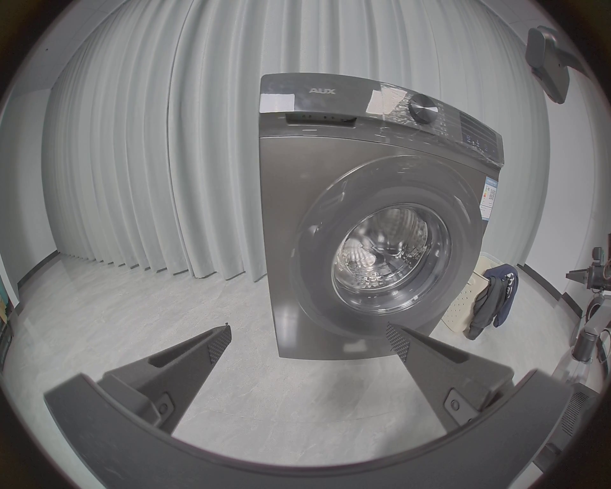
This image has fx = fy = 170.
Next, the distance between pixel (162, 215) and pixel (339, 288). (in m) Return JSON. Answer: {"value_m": 1.080}
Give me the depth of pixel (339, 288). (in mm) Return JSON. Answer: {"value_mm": 391}
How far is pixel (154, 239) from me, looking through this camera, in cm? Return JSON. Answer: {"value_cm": 89.9}
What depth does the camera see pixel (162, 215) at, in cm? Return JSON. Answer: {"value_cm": 81.1}
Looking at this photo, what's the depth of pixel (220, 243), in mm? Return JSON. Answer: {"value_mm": 891}
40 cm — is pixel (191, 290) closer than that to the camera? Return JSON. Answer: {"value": false}
